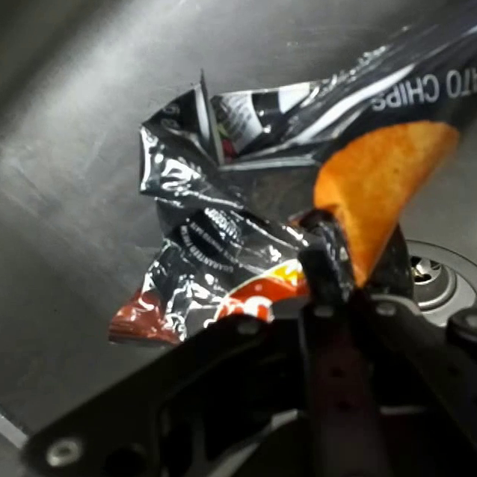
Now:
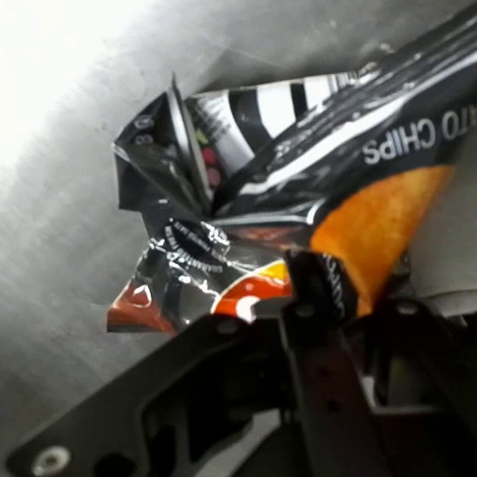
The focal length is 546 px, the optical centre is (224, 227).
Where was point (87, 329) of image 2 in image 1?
[131, 265]
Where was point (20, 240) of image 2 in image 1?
[91, 198]
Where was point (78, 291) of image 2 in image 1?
[128, 237]
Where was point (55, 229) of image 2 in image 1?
[119, 192]
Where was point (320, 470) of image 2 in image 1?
on the gripper
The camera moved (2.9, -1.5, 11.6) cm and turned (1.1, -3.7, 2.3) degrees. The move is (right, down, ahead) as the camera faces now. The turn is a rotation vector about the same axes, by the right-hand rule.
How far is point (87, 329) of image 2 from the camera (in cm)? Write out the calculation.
In image 1: (131, 265)
Lens distortion: small
Corrected for the turn = (131, 265) rotated by (-1.1, 3.7, -2.3) degrees = (169, 278)
Parallax in x = 169 - 87 = 82 px
Pixels from centre = 169 - 224 = -55 px
Depth = (focal length * move right - pixels from centre * move ahead) / parallax = (546 * 2.9 - (-55) * 11.6) / 82 = (1583.4 - (-638)) / 82 = 2221.4 / 82 = 27.1 cm
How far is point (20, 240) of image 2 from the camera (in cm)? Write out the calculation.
In image 1: (91, 198)
Lens distortion: small
Corrected for the turn = (91, 198) rotated by (-1.1, 3.7, -2.3) degrees = (127, 213)
Parallax in x = 127 - 20 = 107 px
Pixels from centre = 127 - 224 = -97 px
Depth = (focal length * move right - pixels from centre * move ahead) / parallax = (546 * 2.9 - (-97) * 11.6) / 107 = (1583.4 - (-1125.2)) / 107 = 2708.6 / 107 = 25.3 cm
